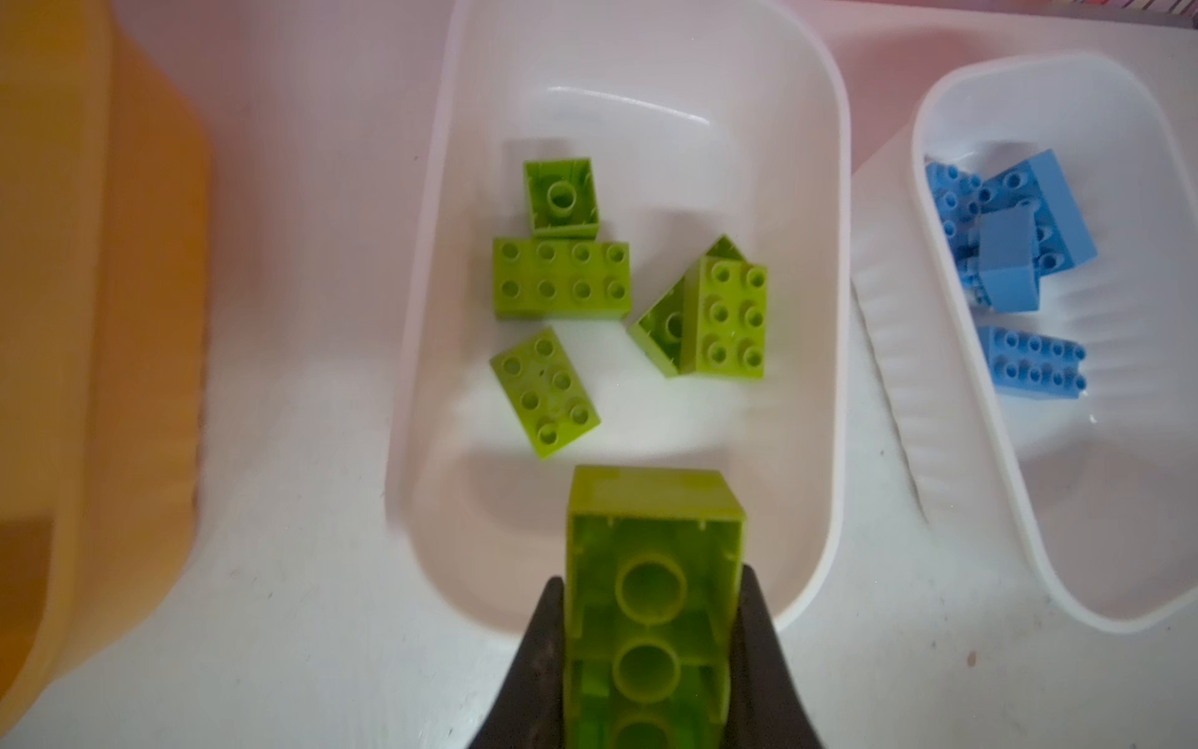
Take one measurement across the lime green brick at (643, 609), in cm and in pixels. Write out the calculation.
Physical size ≈ 3.0 cm
Endpoints: (564, 607), (735, 612)
Apparent size = √((735 − 564)² + (612 − 607)²) = 171 px
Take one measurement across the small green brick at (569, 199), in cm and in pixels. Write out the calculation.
Physical size ≈ 3.2 cm
Endpoints: (527, 202), (595, 198)
Apparent size = √((595 − 527)² + (202 − 198)²) = 68 px
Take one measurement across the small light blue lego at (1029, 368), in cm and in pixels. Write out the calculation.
Physical size ≈ 3.4 cm
Endpoints: (1024, 396), (1036, 334)
Apparent size = √((1036 − 1024)² + (396 − 334)²) = 63 px
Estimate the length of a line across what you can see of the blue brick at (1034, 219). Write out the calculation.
Physical size ≈ 6.2 cm
Endpoints: (1011, 167), (1058, 271)
Apparent size = √((1058 − 1011)² + (271 − 167)²) = 114 px
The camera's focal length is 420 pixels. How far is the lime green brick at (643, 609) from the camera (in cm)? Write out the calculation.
Distance from the camera = focal length × physical size / apparent size = 420 × 3.0 / 171 = 7.4 cm
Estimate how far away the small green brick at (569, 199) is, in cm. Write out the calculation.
Distance from the camera = focal length × physical size / apparent size = 420 × 3.2 / 68 = 19.8 cm
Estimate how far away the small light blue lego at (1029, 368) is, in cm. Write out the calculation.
Distance from the camera = focal length × physical size / apparent size = 420 × 3.4 / 63 = 22.7 cm
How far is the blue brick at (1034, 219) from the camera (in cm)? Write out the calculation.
Distance from the camera = focal length × physical size / apparent size = 420 × 6.2 / 114 = 22.8 cm
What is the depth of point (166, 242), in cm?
15.3
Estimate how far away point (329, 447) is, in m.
0.188
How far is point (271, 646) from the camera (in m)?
0.177
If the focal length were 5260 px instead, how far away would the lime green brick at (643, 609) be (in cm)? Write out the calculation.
Distance from the camera = focal length × physical size / apparent size = 5260 × 3.0 / 171 = 92.3 cm
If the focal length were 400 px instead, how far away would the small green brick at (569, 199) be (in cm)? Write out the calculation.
Distance from the camera = focal length × physical size / apparent size = 400 × 3.2 / 68 = 18.8 cm
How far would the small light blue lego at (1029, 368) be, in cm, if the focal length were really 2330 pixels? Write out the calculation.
Distance from the camera = focal length × physical size / apparent size = 2330 × 3.4 / 63 = 125.7 cm
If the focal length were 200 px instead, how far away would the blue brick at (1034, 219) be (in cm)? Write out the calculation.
Distance from the camera = focal length × physical size / apparent size = 200 × 6.2 / 114 = 10.9 cm
